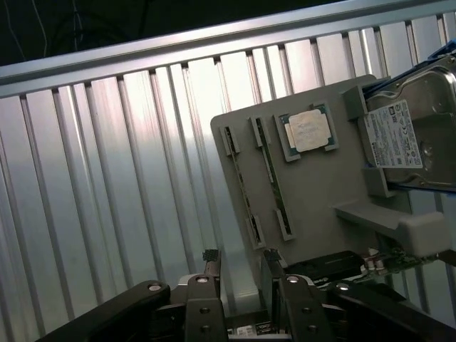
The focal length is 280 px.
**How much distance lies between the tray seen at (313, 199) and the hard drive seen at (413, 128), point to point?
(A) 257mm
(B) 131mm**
B

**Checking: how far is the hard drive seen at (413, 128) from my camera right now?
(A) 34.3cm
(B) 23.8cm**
B

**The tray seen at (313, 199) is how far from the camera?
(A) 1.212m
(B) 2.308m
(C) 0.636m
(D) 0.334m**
D

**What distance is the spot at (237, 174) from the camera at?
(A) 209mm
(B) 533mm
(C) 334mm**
C

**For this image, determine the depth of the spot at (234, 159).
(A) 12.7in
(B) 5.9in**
A

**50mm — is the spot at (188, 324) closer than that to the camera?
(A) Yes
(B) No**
B

